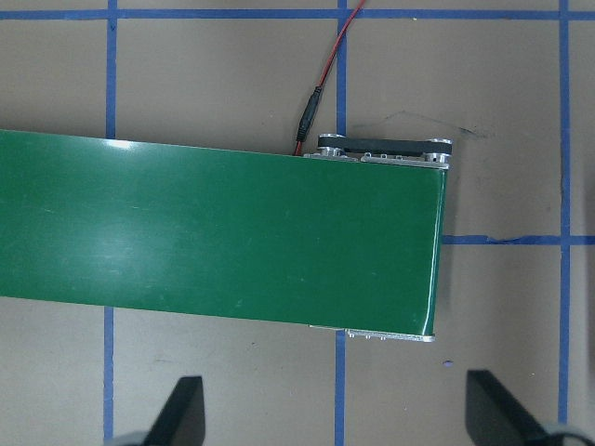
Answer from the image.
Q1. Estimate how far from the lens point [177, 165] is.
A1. 38.6 centimetres.

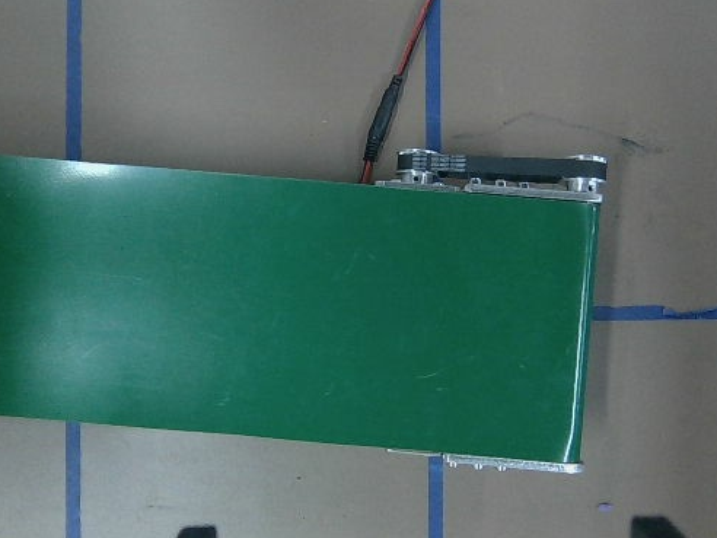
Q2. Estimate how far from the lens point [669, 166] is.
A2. 44.9 centimetres.

